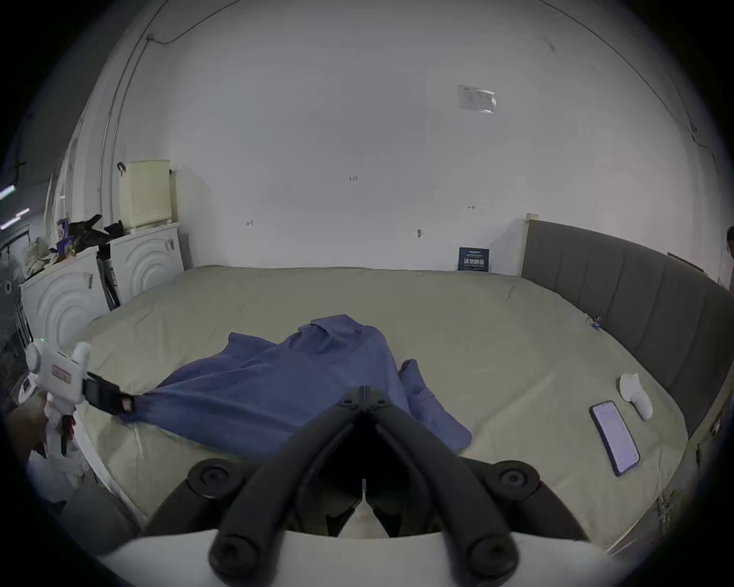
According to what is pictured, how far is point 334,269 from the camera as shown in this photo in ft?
3.632

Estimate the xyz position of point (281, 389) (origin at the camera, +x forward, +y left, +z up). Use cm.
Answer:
(29.8, 13.3, -14.7)

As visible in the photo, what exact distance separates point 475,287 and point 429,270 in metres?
0.335

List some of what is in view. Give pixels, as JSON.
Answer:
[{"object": "grey headboard", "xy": [635, 302]}, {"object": "white rolled cloth", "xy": [635, 393]}, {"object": "phone", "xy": [615, 436]}]

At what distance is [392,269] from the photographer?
44.56 inches

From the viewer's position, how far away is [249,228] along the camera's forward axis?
1155 mm

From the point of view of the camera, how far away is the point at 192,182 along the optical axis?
3.503ft

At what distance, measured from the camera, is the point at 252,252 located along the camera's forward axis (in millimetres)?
1204

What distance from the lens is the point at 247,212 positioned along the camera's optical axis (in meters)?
1.120

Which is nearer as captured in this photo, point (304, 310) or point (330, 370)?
point (330, 370)

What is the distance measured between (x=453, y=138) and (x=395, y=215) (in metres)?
0.521

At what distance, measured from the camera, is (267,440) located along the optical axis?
0.696 feet

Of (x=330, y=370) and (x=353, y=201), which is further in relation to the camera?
(x=353, y=201)

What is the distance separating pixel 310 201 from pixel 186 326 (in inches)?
33.44

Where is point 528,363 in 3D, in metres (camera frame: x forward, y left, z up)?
(0.366, -0.343, -0.148)

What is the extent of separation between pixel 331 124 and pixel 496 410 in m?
1.302

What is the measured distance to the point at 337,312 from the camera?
619 mm
